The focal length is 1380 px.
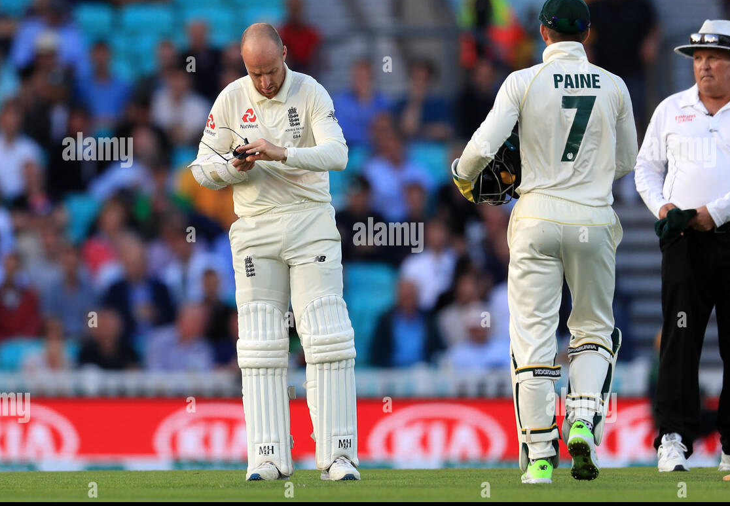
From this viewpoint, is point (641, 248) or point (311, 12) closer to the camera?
point (641, 248)

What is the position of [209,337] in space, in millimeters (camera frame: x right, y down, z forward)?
(-1456, 793, 12996)

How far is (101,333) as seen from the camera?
12.8 m

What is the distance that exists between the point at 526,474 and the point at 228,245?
7.51m

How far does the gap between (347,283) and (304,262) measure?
6546 mm

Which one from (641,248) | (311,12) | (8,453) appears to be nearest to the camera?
(8,453)

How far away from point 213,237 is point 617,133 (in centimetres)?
729

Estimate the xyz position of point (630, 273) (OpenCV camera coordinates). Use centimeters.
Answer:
(279, 21, 1450)

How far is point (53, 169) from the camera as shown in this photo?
14.7 m

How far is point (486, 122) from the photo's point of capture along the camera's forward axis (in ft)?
22.2

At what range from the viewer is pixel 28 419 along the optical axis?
459 inches

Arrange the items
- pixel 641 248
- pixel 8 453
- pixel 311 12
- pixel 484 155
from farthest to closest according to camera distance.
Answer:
pixel 311 12, pixel 641 248, pixel 8 453, pixel 484 155

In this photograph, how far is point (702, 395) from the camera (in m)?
11.8

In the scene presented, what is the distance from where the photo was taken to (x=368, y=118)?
1473cm

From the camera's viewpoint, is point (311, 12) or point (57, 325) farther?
point (311, 12)

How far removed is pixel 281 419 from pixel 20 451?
16.4 ft

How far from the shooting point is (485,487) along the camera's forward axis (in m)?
6.51

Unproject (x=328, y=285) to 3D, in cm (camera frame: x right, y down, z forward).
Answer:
(-19, 17, 722)

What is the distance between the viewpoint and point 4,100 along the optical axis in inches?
606

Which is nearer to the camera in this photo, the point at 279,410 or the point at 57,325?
the point at 279,410

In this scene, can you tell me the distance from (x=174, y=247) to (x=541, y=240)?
754 centimetres

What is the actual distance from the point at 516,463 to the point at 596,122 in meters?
4.75
